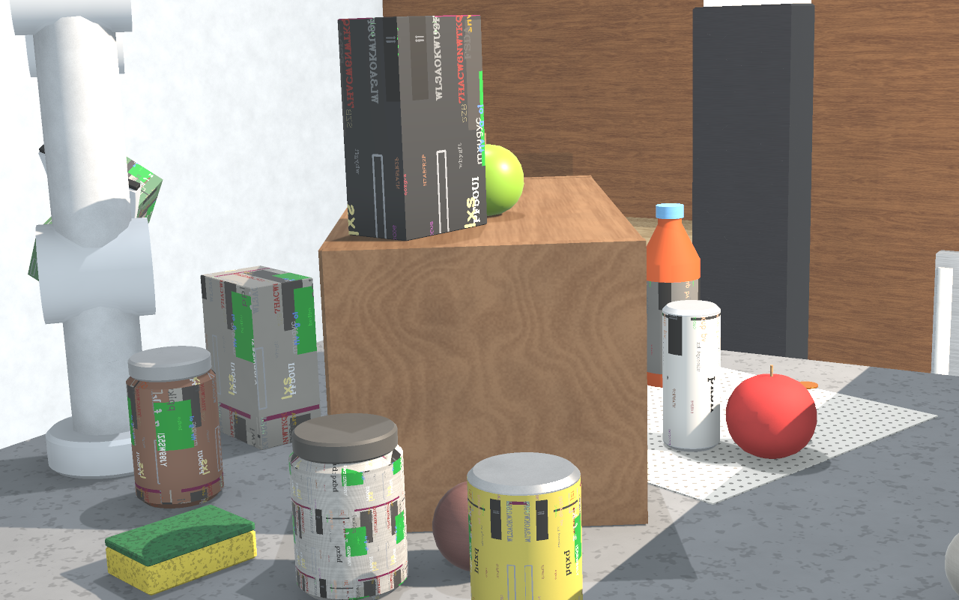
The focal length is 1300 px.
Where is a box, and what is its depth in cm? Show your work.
Position in the image: (261, 352)
Edges: (255, 266), (269, 447)
Size in the image = √((269 − 255)² + (447 − 266)²) = 182 px
Real size ≈ 18.2 cm
Depth = focal length × real size / size in the image = 1300 × 18.2 / 182 = 130.0 cm
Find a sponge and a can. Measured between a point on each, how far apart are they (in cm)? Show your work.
Sponge: pixel (180, 549), depth ≈ 94.8 cm
Can: pixel (691, 375), depth ≈ 118.8 cm
Gap across the image ≈ 42.5 cm
Depth gap = 118.8 − 94.8 = 24.0 cm
Straight-line distance = √(gap across the image² + depth gap²) = √(42.5² + 24.0²) = 48.8 cm
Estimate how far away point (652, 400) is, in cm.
137.7
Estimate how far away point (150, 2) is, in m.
3.876
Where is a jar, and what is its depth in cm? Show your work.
Position in the image: (174, 427)
Edges: (130, 431), (219, 423)
Size in the image = √((219 − 130)² + (431 − 423)²) = 89 px
Real size ≈ 7.3 cm
Depth = focal length × real size / size in the image = 1300 × 7.3 / 89 = 106.6 cm
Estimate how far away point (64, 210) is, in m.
1.160
